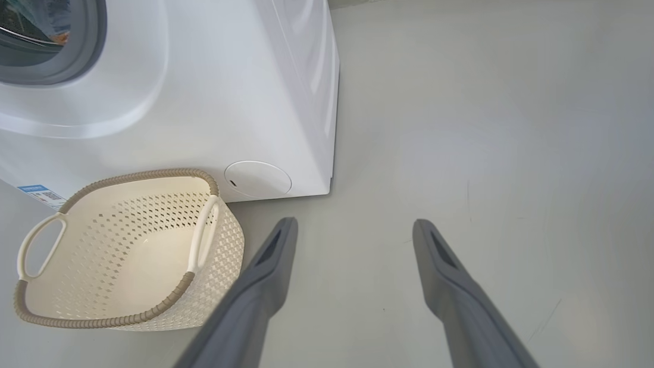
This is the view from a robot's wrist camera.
[INFO] measured depth of the grey rubber gasket at (93, 24): 29.7 cm.
[INFO] farther object (the machine at (232, 83) | the spot at (333, 234)): The spot at (333, 234).
[INFO] 3D dist the machine at (232, 83) to the grey rubber gasket at (93, 24): 14.7 cm.
[INFO] closest to lens, the spot at (115, 190) or the spot at (343, 280): The spot at (343, 280).
[INFO] the spot at (99, 190) camera depth: 48.0 cm.
[INFO] nearer the camera, the spot at (485, 142) or the spot at (64, 21): The spot at (64, 21).
[INFO] distance from camera to the spot at (498, 157): 46.9 cm.
[INFO] distance between the spot at (115, 190) and the spot at (64, 21): 24.7 cm.
